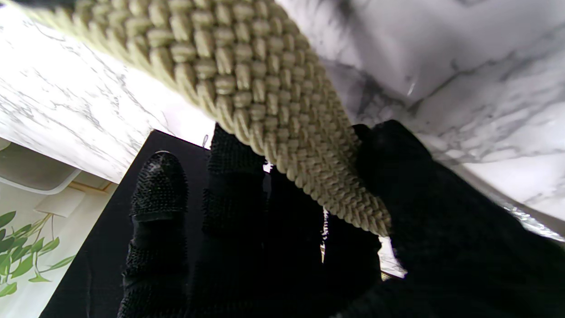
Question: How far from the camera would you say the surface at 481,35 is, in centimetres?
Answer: 7.1 centimetres from the camera.

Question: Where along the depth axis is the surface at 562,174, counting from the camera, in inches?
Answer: 4.3 inches.

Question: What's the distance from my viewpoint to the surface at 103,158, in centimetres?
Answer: 32.4 centimetres or so.

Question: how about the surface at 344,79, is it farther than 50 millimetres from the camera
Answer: yes

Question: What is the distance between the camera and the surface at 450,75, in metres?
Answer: 0.084 metres.

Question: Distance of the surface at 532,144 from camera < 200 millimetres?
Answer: yes

